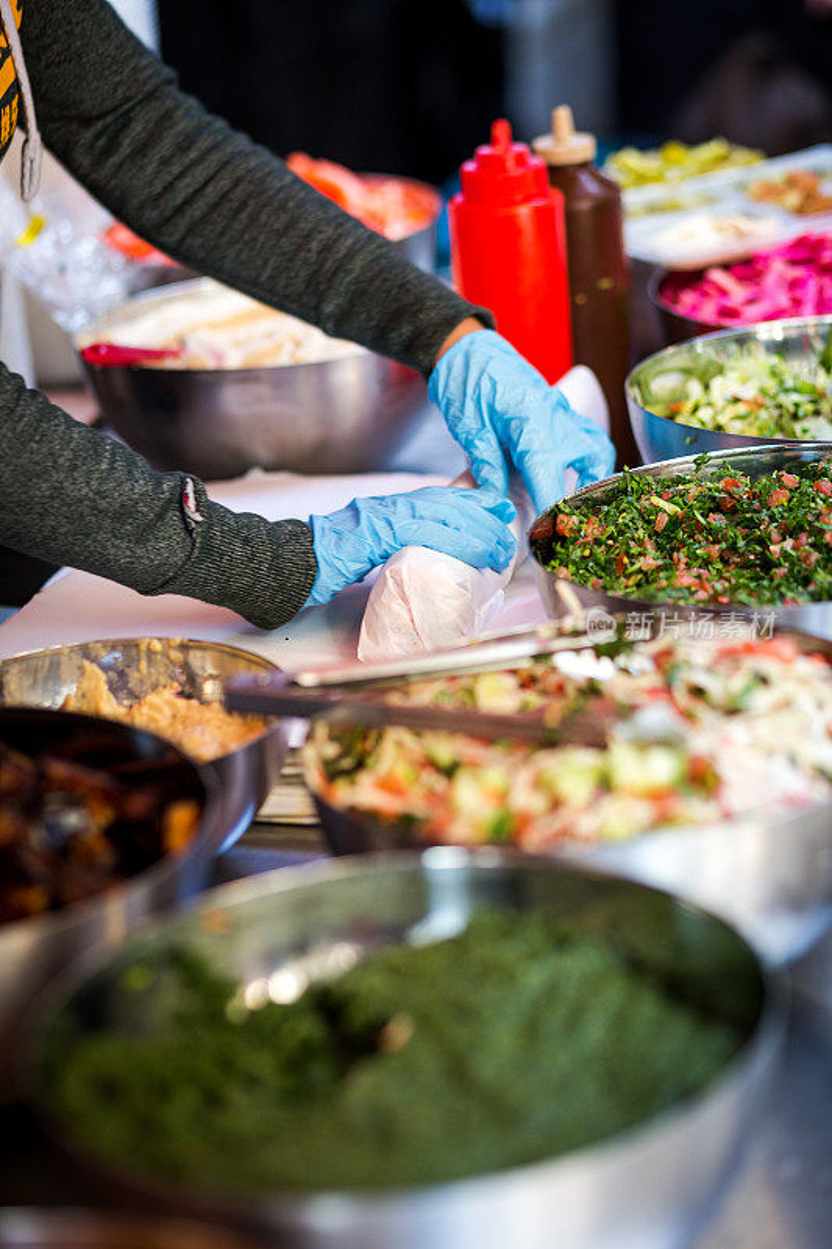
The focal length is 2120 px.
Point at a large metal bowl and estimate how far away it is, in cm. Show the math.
Position in the image: (256, 409)
Endpoints: (94, 394), (416, 419)
Size in pixels = √((416 - 94)² + (419 - 394)²) = 323 px
True size ≈ 24.3 cm
Depth = focal length × true size / size in pixels = 2120 × 24.3 / 323 = 159.5 cm
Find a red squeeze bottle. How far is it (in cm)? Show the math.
Position in the image: (514, 250)
Endpoints: (492, 125), (551, 381)
Size in pixels = √((551 - 492)² + (381 - 125)²) = 263 px
True size ≈ 19.3 cm
Depth = focal length × true size / size in pixels = 2120 × 19.3 / 263 = 155.6 cm
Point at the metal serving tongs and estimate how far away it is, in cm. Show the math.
Position in the image: (376, 709)
Endpoints: (224, 693), (601, 718)
Size in pixels = √((601 - 224)² + (718 - 693)²) = 378 px
True size ≈ 19.5 cm
Depth = focal length × true size / size in pixels = 2120 × 19.5 / 378 = 109.4 cm
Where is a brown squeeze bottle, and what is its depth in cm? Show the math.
Position in the image: (595, 267)
Endpoints: (567, 105), (629, 464)
Size in pixels = √((629 - 567)² + (464 - 105)²) = 364 px
True size ≈ 27.6 cm
Depth = focal length × true size / size in pixels = 2120 × 27.6 / 364 = 160.7 cm
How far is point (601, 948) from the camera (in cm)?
96.5
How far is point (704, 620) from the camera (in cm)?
113.1
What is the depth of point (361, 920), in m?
0.992
